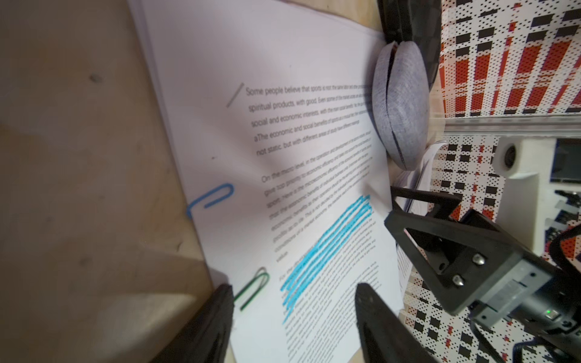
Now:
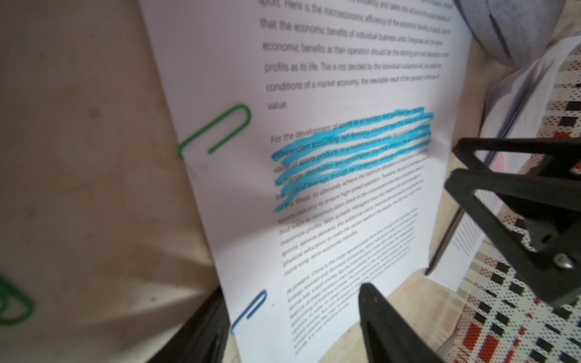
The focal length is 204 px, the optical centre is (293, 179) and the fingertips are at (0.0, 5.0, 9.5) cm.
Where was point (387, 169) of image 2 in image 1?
[346, 246]
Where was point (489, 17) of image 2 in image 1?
[391, 132]
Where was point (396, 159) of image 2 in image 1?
[350, 236]
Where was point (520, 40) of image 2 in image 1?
[409, 152]
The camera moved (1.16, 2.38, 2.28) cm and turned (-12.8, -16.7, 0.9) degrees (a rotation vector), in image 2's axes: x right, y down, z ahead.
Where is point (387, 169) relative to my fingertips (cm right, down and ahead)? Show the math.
Same point in image 1: (346, 246)
Lens distortion: small, but non-square pixels can throw off triangulation
Estimated depth: about 14.0 cm
Right of the camera = (x - centre x) * depth / focal length = (387 - 293) * 14.0 / 204 = 6.5 cm
Down from the camera = (y - centre y) * depth / focal length = (169 - 179) * 14.0 / 204 = -0.7 cm
From the fingertips = (right, down, depth) - fingertips = (6.5, -0.7, 14.0) - (0.0, 5.0, 9.5) = (6.5, -5.7, 4.5) cm
Between the fingers? no
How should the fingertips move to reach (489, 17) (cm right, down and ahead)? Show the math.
Same point in image 1: (391, 132)
Lens distortion: small, but non-square pixels can throw off triangulation
Estimated depth: about 13.3 cm
Right of the camera: about 12.8 cm
Down from the camera: about -10.0 cm
From the fingertips = (right, down, depth) - fingertips = (12.8, -10.0, 13.3) - (0.0, 5.0, 9.5) = (12.8, -15.0, 3.8) cm
Between the fingers? no
